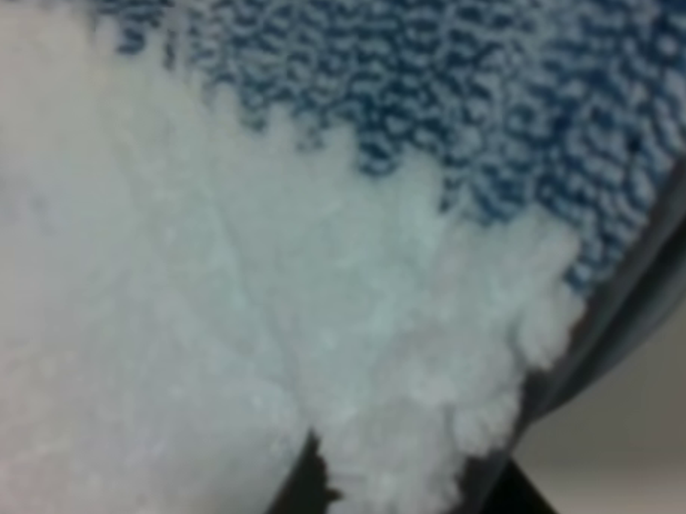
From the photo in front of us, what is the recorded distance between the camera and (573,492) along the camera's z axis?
241 mm

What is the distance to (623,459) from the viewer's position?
0.238 meters

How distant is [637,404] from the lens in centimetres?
23.3

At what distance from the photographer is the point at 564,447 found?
0.238 m

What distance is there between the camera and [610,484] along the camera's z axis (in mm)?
240

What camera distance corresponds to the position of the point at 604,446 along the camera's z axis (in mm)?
237

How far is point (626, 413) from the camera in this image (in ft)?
0.769
